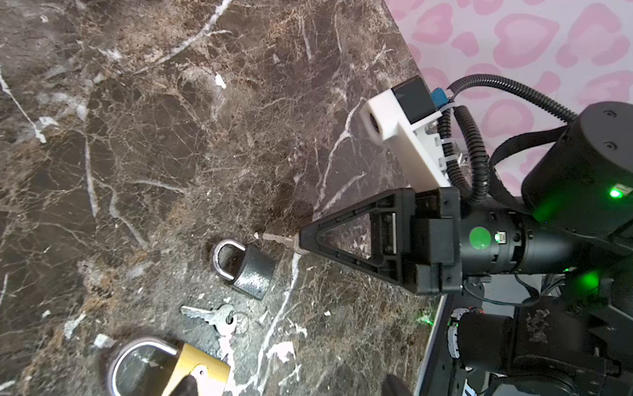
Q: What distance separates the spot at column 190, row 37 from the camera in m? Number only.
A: 0.247
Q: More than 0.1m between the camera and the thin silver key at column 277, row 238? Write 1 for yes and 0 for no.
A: 1
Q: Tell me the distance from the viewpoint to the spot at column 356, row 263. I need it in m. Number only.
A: 0.251
